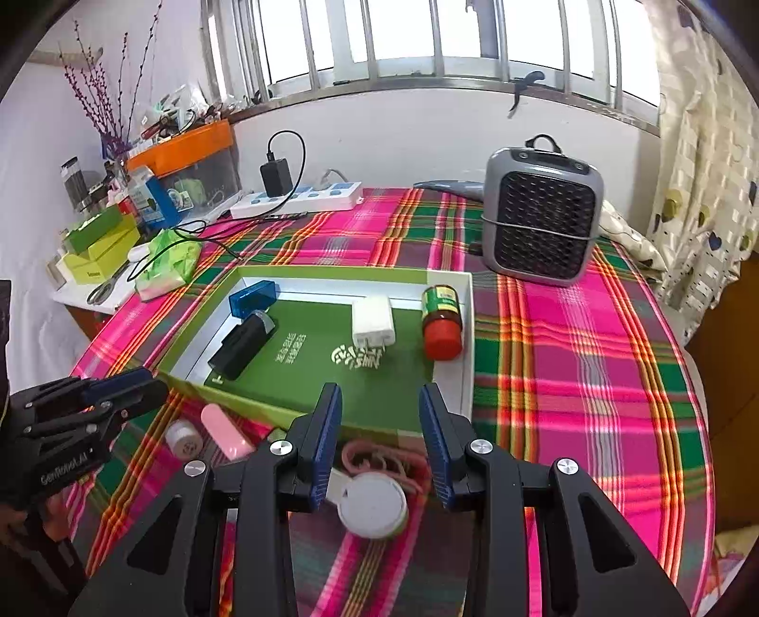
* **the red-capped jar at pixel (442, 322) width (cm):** 2.9
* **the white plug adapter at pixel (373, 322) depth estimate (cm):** 22.5
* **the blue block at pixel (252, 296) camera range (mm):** 254
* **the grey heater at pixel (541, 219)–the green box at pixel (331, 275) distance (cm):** 20.1
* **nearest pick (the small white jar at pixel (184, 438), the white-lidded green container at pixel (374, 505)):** white-lidded green container
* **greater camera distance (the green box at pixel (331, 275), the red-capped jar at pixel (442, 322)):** green box
